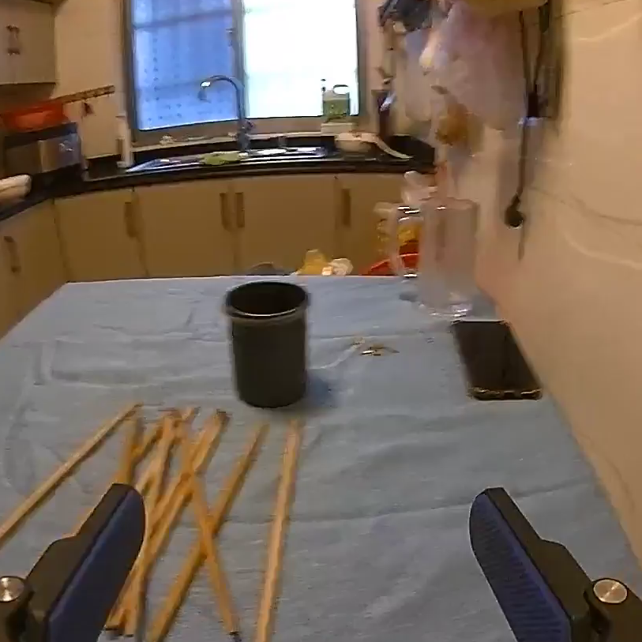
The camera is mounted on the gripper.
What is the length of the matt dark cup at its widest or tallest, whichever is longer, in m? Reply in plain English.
Tip to tip, the matt dark cup measures about 0.112 m.
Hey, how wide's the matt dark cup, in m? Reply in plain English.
The span of the matt dark cup from edge to edge is 0.063 m.
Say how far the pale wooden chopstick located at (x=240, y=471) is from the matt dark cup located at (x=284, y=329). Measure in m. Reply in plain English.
A string stretched from the pale wooden chopstick located at (x=240, y=471) to the matt dark cup located at (x=284, y=329) would measure 0.119 m.
